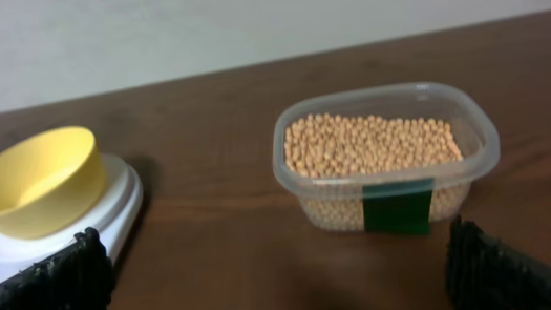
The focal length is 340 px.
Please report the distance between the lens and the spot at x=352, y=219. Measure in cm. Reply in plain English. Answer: The depth of the spot at x=352, y=219 is 26.3 cm.
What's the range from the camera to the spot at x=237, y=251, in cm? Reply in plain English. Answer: From the lens, the spot at x=237, y=251 is about 29.0 cm away.
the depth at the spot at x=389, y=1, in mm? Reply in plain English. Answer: The spot at x=389, y=1 lies at roughly 535 mm from the camera.
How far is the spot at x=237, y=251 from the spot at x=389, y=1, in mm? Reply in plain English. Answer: The actual distance between the spot at x=237, y=251 and the spot at x=389, y=1 is close to 461 mm.
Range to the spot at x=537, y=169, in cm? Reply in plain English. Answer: From the lens, the spot at x=537, y=169 is about 29.4 cm away.
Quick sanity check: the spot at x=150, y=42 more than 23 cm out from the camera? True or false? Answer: true
